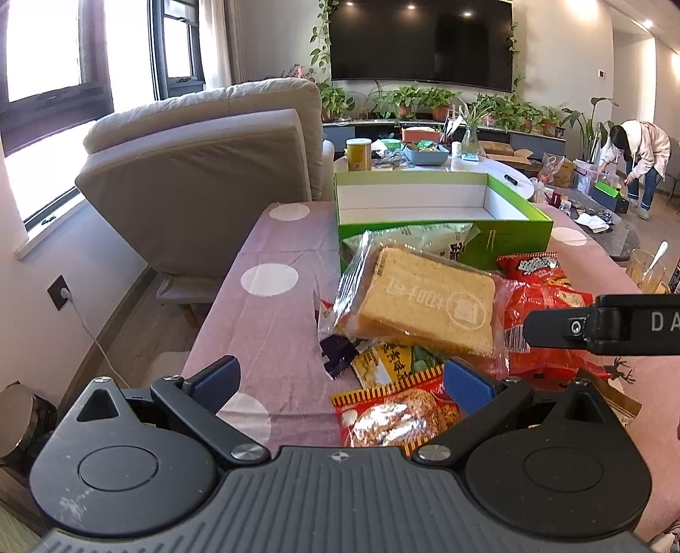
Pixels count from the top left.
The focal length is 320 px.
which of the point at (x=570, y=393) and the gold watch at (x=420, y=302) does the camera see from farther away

Not found

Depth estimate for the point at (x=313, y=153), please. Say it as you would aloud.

Sixty-nine centimetres

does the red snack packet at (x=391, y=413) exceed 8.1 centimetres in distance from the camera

Yes

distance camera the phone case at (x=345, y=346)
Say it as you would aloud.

Not visible

